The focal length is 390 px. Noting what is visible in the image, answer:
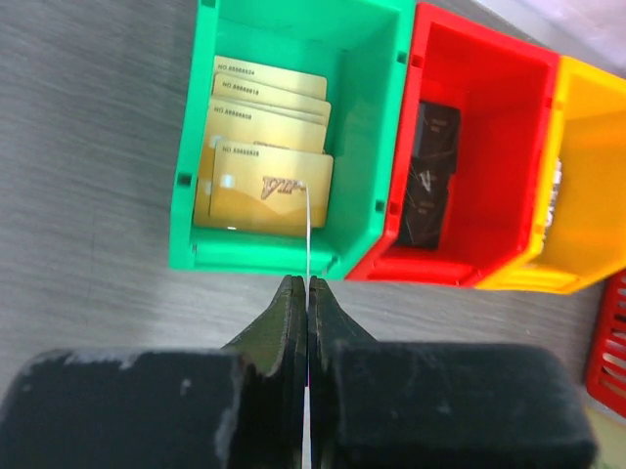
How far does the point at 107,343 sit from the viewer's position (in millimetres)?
262

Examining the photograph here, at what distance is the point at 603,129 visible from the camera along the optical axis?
336 mm

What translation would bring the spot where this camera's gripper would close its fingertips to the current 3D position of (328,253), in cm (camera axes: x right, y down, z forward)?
(1.3, -0.7, 11.2)

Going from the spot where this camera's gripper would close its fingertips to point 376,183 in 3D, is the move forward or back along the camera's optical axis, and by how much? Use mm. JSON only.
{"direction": "forward", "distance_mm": 79}

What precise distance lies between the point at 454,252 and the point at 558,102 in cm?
13.4

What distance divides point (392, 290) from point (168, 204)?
0.20 m

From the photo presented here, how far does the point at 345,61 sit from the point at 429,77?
7.4 centimetres

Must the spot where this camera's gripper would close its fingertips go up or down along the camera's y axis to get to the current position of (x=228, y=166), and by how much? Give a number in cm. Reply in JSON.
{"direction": "up", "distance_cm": 6.6}

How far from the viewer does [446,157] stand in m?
0.33

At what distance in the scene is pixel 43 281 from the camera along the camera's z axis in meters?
0.24

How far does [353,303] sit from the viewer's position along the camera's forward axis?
322mm

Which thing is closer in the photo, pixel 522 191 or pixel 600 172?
pixel 522 191

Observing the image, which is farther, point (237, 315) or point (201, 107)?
point (237, 315)

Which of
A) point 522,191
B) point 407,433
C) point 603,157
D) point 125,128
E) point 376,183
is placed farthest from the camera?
point 603,157

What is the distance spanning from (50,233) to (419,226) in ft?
0.89

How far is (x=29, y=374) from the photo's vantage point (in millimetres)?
33

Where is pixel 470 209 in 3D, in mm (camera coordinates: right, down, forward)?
(130, -22, 317)

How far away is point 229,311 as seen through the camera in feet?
0.94

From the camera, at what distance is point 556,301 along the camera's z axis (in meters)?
0.40

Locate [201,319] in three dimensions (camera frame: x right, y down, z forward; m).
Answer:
(-0.083, 0.061, 0.281)

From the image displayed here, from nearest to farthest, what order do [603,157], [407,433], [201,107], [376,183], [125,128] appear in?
[407,433]
[201,107]
[376,183]
[125,128]
[603,157]

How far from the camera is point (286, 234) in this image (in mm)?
283

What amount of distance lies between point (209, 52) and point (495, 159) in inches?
8.85

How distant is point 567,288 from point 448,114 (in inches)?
7.72

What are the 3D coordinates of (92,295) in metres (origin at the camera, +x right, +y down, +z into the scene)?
(-0.149, 0.040, 0.255)

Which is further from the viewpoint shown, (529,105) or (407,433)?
(529,105)

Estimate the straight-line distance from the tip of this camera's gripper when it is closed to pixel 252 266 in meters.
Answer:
0.11
